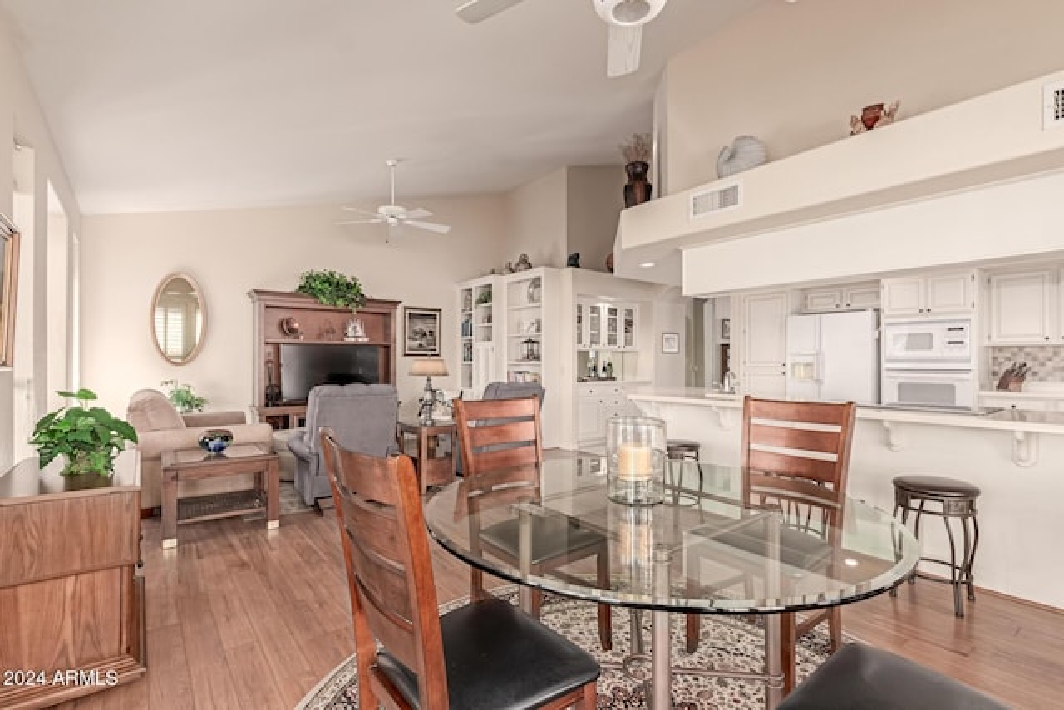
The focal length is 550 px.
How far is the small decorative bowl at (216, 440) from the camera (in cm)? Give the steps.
Edge pixels: (199, 441), (233, 441)
True size: about 24.1 cm
Apparent size = 233 - 199 = 34 px
Distance = focal length * true size / apparent size = 550 * 24.1 / 34 = 389.9 cm
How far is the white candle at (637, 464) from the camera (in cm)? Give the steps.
Edge pixels: (634, 444), (634, 480)
True size: about 11.6 cm
Apparent size = 480 - 444 = 36 px
Distance = focal length * true size / apparent size = 550 * 11.6 / 36 = 177.2 cm
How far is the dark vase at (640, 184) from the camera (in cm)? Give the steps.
Edge pixels: (638, 160), (638, 204)
True size: about 36.2 cm
Apparent size = 204 - 160 = 44 px
Distance = focal length * true size / apparent size = 550 * 36.2 / 44 = 452.5 cm
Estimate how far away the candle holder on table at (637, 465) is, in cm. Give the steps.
Edge pixels: (636, 416), (636, 505)
True size: about 29.1 cm
Apparent size = 505 - 416 = 89 px
Distance = focal length * true size / apparent size = 550 * 29.1 / 89 = 179.8 cm
